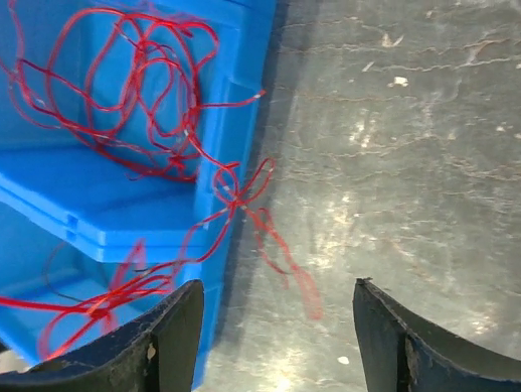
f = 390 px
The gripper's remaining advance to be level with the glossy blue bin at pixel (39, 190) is 12.3 cm.
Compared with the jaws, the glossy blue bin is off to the left.
